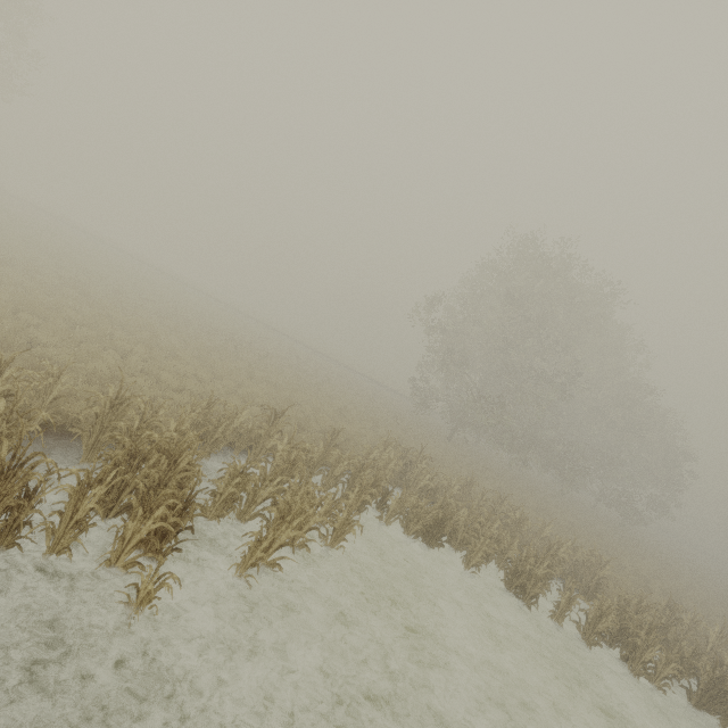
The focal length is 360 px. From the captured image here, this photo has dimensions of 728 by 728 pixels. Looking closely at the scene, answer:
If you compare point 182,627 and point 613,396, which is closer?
point 182,627

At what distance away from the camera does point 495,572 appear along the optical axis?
12.6m

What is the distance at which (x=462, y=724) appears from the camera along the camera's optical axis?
666cm

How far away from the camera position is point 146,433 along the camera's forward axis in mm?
7055

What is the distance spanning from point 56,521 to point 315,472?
7.56 m

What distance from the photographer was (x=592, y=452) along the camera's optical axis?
105ft

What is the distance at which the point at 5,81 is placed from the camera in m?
27.8

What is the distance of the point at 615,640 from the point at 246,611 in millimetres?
11494

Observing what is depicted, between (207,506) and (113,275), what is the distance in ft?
83.3

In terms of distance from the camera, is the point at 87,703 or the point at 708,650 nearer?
the point at 87,703

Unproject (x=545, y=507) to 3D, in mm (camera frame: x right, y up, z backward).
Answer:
(12227, -9698, -24531)

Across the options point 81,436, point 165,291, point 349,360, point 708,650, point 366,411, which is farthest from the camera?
point 349,360

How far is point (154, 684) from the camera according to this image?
4742 mm

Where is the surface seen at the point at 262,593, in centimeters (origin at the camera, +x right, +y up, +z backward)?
(-196, -442, -702)

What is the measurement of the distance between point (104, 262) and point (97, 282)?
996 cm

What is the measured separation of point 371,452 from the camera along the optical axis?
13133 mm

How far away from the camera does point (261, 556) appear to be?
6859mm

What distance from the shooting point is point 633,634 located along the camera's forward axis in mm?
10719

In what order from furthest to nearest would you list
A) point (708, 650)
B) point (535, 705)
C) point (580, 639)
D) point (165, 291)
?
1. point (165, 291)
2. point (708, 650)
3. point (580, 639)
4. point (535, 705)

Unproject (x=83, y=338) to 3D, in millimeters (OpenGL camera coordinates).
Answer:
(-9521, 869, -12359)

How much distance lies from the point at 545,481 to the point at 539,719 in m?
32.7

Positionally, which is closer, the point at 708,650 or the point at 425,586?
the point at 425,586
